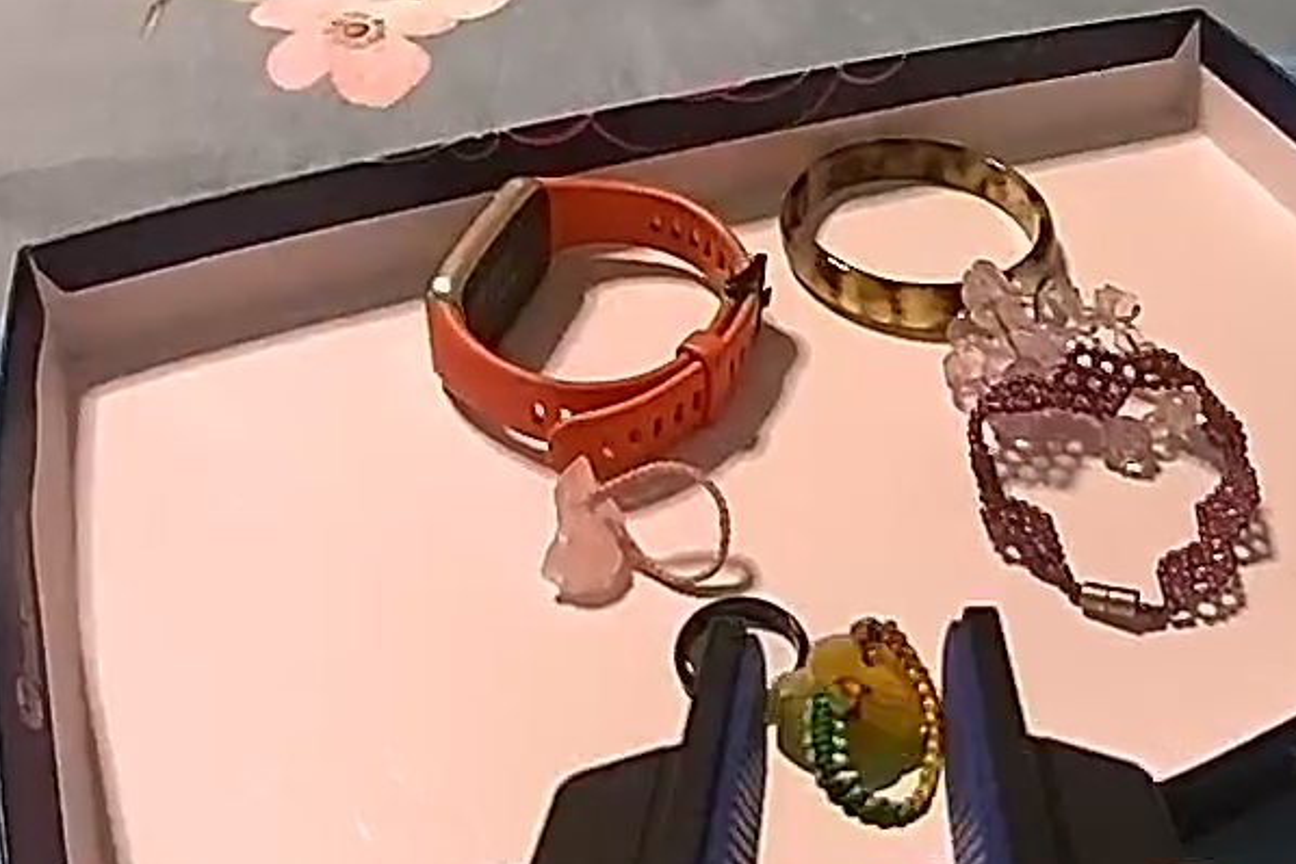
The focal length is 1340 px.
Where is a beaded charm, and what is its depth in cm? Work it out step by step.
Location: (861, 711)
Endpoints: (819, 782), (927, 669)
Size in pixels = √((927 − 819)² + (782 − 669)²) = 156 px
Actual size ≈ 1.5 cm
Distance = focal length × actual size / size in pixels = 1340 × 1.5 / 156 = 12.9 cm
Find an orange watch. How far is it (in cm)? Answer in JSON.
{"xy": [536, 221], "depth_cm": 27.6}
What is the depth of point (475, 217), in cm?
26.3
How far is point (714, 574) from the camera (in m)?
0.229
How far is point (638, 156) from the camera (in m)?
0.295
